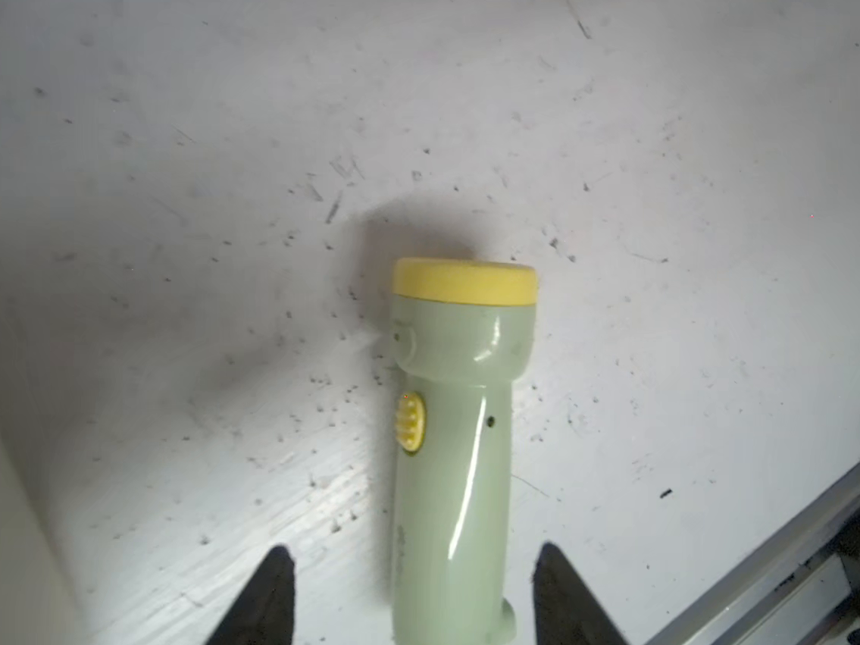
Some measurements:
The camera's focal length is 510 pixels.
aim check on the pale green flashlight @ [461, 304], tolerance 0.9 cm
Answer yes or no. No
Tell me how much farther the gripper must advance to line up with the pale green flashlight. About 6 cm, forward only.
